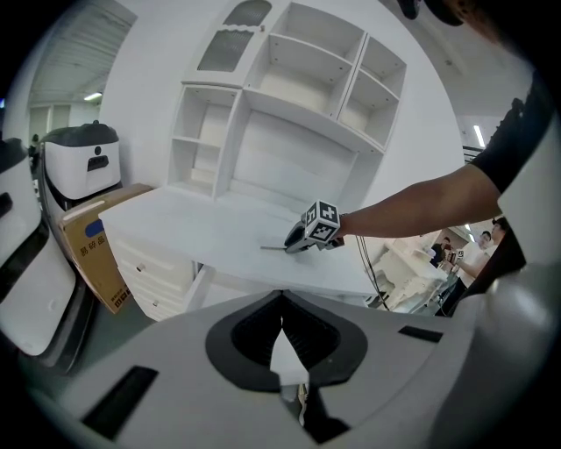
Seen from the camera, the surface at (x=259, y=169) lies at a depth of 76.0 cm.
The front-to-back separation from the surface at (x=173, y=185) back to the surface at (x=297, y=201) is 28.3 cm.
Of the surface at (x=224, y=249) and the surface at (x=250, y=308), the one in front from the camera's view is the surface at (x=250, y=308).
